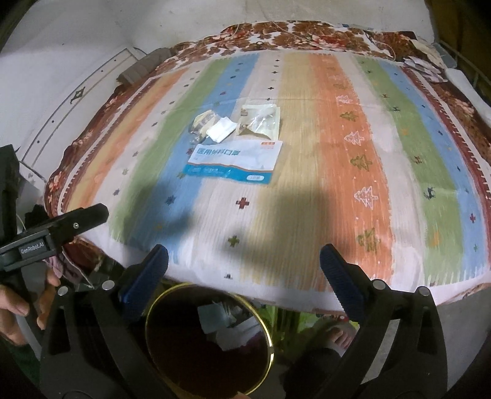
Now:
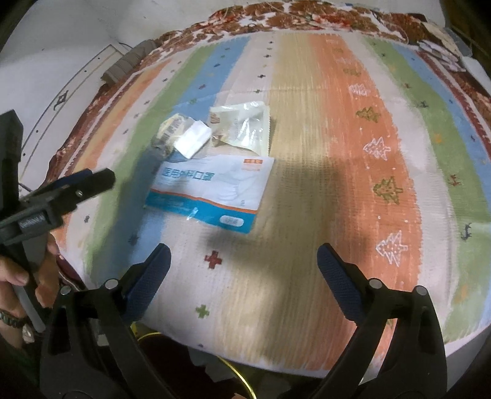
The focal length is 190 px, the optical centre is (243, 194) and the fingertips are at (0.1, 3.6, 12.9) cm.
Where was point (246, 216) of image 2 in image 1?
[265, 174]
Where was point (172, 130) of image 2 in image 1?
[205, 122]
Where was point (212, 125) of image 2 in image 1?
[241, 118]
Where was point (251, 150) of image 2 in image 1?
[267, 136]
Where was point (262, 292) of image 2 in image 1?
[278, 220]
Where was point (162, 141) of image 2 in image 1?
[196, 129]
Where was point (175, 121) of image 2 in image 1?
[208, 115]
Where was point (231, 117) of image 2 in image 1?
[254, 113]
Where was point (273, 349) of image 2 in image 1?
[289, 266]
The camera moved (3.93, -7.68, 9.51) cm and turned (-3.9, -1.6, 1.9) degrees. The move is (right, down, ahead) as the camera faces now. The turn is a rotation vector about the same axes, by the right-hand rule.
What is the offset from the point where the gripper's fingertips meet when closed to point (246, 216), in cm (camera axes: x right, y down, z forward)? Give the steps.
Same point in image 1: (265, 174)
Lens distortion: small
Corrected for the turn = (265, 174) rotated by (3.9, 1.6, -1.9) degrees = (270, 160)
Shift in y = 160 − 216 = -56 px
Pixels from centre = 160 − 194 = -34 px
Depth = (focal length × move down − pixels from centre × move ahead) ÷ shift = (190 × (-7.68) − (-34) × 9.51) ÷ (-56) = (-1459.2 − (-323.34)) ÷ (-56) = -1135.86 ÷ (-56) = 20.3 cm
Right of the camera = (x − centre x) × depth ÷ focal length = (246 − 243) × 20.3 ÷ 190 = 0.3 cm
Down from the camera = (y − centre y) × depth ÷ focal length = (216 − 194) × 20.3 ÷ 190 = 2.4 cm
From the fingertips = (right, down, depth) − fingertips = (0.3, 2.4, 20.3) − (0.1, 3.6, 12.9) = (0.2, -1.2, 7.4) cm
Between the fingers? no
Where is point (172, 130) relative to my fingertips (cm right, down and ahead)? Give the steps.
Same point in image 1: (205, 122)
Lens distortion: too large to triangulate
Depth ≈ 28.8 cm
Right of the camera ≈ -11.8 cm
Down from the camera ≈ -10.6 cm
From the fingertips = (right, down, depth) − fingertips = (-11.8, -10.6, 28.8) − (0.1, 3.6, 12.9) = (-11.9, -14.2, 15.9) cm
Between the fingers? no
